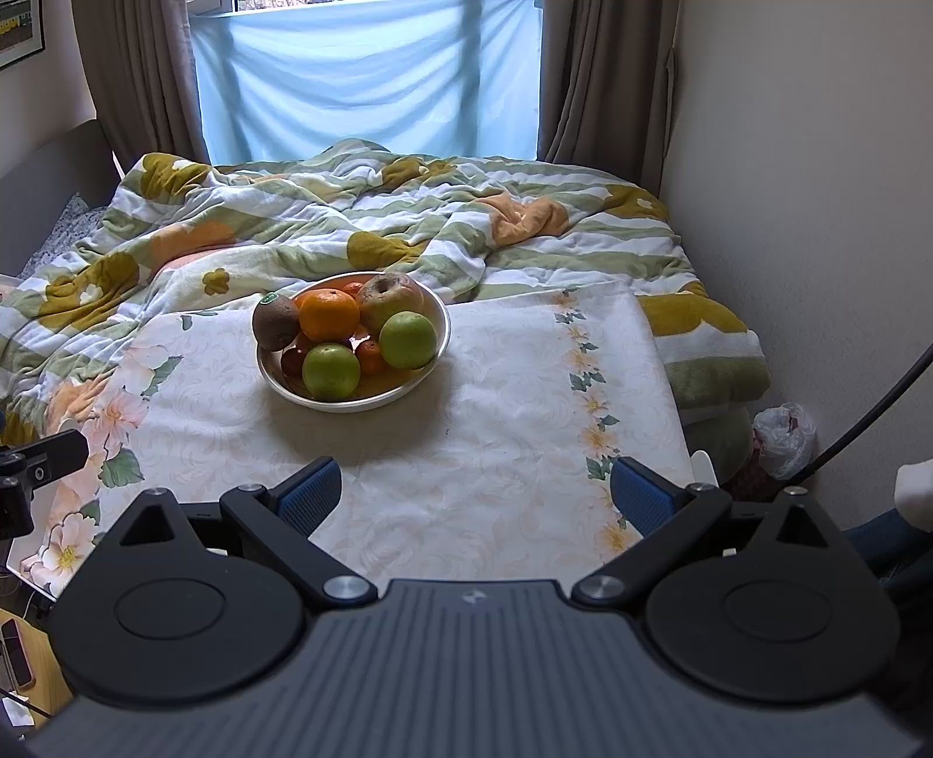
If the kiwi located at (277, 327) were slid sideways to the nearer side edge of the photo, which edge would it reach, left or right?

left

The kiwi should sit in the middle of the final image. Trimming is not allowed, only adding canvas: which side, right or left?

left

